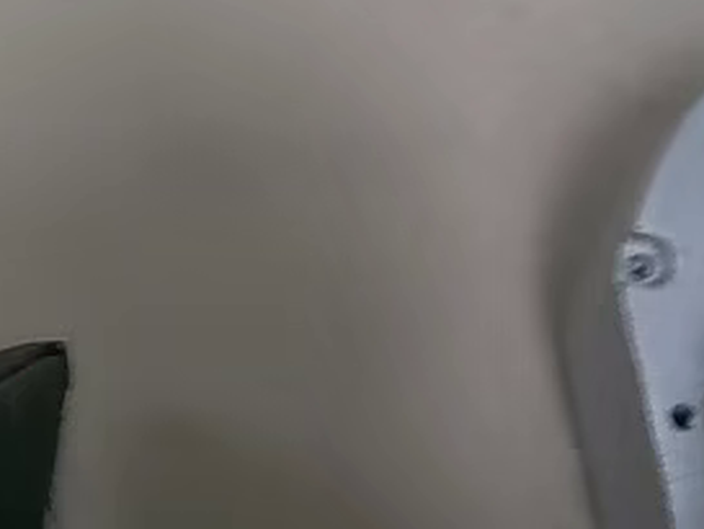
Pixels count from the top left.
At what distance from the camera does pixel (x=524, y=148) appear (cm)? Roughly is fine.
14 centimetres.

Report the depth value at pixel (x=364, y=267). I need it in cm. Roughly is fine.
13 centimetres.

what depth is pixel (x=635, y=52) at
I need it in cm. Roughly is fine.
15 centimetres.

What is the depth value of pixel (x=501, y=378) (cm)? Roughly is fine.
13 centimetres.

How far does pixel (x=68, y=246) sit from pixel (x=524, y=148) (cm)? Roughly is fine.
6 centimetres.

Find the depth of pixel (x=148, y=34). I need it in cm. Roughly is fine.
13 centimetres.

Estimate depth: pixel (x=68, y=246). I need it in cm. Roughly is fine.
12 centimetres.

